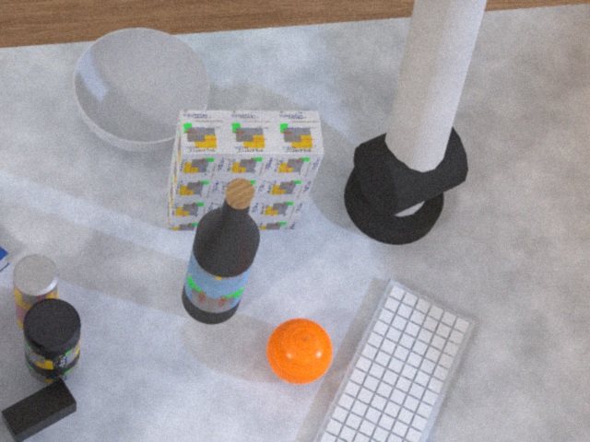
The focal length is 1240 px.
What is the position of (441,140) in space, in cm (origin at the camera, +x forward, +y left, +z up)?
(154.4, -18.2, 10.0)

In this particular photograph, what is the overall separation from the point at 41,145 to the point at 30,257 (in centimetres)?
26.4

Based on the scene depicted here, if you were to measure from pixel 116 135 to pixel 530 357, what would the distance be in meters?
0.635

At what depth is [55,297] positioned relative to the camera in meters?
1.486

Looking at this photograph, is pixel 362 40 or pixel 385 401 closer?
pixel 385 401

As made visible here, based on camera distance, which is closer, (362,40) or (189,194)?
(189,194)

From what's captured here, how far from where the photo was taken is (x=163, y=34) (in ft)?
5.568

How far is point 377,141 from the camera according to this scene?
159.7cm

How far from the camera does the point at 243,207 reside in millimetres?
1362

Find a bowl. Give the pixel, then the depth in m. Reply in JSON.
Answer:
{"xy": [138, 87], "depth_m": 1.737}

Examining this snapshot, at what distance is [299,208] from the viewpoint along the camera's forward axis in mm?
1629

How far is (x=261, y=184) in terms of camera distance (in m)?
1.558

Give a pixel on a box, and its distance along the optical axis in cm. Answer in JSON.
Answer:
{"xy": [39, 411], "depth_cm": 147.7}

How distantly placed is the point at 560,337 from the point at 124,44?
28.23 inches

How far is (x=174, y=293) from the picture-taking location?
1.614m

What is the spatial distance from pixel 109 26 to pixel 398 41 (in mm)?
907

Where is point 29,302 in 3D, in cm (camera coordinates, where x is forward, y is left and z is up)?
(146.1, 31.3, -9.6)

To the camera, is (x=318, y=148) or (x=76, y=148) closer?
(x=318, y=148)

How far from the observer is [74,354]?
1.479m
